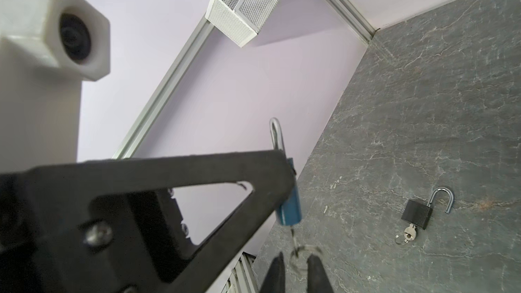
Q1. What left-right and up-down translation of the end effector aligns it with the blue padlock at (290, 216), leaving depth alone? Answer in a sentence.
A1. To aim the arm at the blue padlock at (290, 216), jog it 0 centimetres to the left and 2 centimetres up.

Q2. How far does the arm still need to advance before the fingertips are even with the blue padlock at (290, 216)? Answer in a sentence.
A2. Counting only the direction the gripper points, the blue padlock at (290, 216) is ahead of the jaw tips by 1 centimetre.

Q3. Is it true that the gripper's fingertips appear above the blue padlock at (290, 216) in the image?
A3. No.

